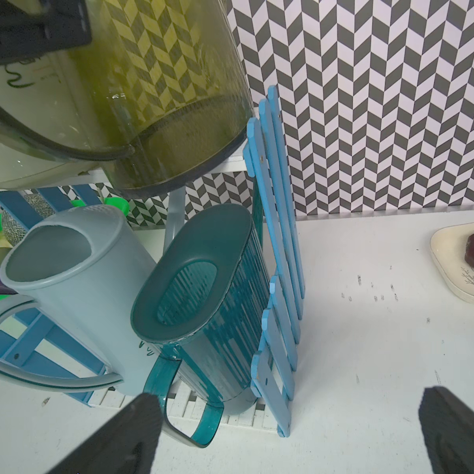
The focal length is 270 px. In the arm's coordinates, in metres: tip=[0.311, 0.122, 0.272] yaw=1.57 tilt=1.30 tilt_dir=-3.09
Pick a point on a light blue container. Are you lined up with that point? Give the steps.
Light blue container: pixel (86, 279)
Where the gripper would land if lowered straight down: below the picture
Gap right in the picture ≈ -0.160 m
Gap up in the picture ≈ 0.109 m
Picture right, in the arm's axes = (cos(yaw), sin(yaw)) = (cos(1.57), sin(1.57)) = (0.001, 1.000)
Picture up, in the arm's axes = (-sin(yaw), cos(yaw)) = (-1.000, 0.001)
Move = gap right × picture right + gap up × picture up = -0.160 × (0.001, 1.000) + 0.109 × (-1.000, 0.001) = (-0.109, -0.160) m
Goal = tip + move = (0.311, 0.122) + (-0.109, -0.160) = (0.202, -0.038) m
Length of the move = √((-0.109)² + (-0.160)²) = 0.194 m
Lined up (within 0.02 m)? 0.194 ≥ 0.02, so no
